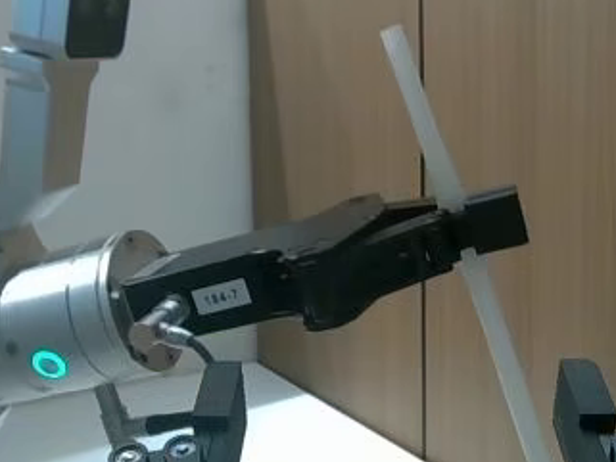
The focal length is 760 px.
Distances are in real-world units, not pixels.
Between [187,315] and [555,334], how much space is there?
0.360 metres

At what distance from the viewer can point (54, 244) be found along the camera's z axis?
860 mm

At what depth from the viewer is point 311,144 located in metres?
0.841

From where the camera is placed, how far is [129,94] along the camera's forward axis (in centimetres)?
87.6

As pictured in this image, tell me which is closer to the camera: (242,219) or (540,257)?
(540,257)

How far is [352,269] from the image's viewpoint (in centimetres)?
23.6

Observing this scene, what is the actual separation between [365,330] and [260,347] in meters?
0.274

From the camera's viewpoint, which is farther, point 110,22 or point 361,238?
point 110,22

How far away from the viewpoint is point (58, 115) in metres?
0.281

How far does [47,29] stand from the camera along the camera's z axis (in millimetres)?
262

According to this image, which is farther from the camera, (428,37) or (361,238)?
(428,37)

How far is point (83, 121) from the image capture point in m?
0.296

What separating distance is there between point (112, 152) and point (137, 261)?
0.610 meters

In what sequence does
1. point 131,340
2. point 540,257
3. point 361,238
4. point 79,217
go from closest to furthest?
point 361,238 → point 131,340 → point 540,257 → point 79,217

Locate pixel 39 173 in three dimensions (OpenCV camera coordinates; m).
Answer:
(-0.099, -0.021, 0.284)

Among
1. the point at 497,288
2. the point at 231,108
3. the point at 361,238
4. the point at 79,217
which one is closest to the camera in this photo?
the point at 361,238

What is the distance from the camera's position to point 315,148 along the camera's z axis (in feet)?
2.734

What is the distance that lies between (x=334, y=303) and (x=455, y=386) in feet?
1.495

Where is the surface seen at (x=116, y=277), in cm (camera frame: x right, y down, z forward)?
(-7.0, 1.7, 28.2)

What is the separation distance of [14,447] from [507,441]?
486 millimetres

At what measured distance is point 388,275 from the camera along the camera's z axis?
0.242m

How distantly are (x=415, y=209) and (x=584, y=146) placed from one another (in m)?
0.281

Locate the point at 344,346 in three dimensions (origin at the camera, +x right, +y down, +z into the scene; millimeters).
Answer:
(40, 125, 823)
